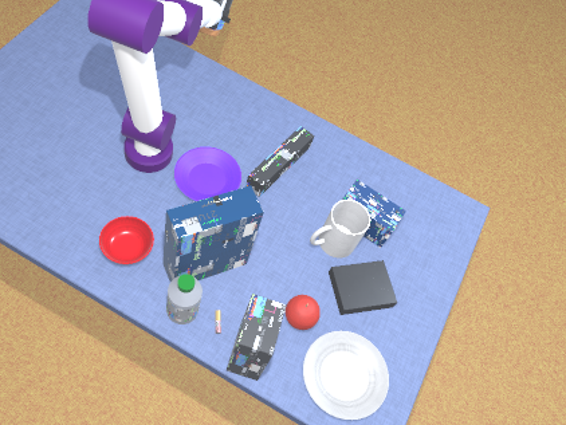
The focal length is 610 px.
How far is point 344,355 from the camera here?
3.847 ft

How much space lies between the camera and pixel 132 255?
3.903ft

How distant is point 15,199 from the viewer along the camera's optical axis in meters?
1.205

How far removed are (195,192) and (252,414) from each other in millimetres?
729

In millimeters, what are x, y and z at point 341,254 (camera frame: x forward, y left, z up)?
(1265, -120, -86)

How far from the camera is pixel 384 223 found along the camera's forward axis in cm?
125.6

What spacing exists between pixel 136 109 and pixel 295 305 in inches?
18.39

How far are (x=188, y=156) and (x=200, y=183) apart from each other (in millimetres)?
66

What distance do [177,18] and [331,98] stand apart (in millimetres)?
1316

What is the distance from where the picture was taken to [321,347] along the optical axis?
116.3 centimetres

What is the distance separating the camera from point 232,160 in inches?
52.29

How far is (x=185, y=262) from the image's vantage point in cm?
109.0

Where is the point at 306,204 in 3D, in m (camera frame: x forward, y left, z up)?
(1.332, -0.051, 0.018)

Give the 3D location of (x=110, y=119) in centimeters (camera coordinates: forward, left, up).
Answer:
(134.4, 38.3, 20.6)

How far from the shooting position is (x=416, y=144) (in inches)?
90.26

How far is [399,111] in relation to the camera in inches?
92.83

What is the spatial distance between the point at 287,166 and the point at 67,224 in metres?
0.479
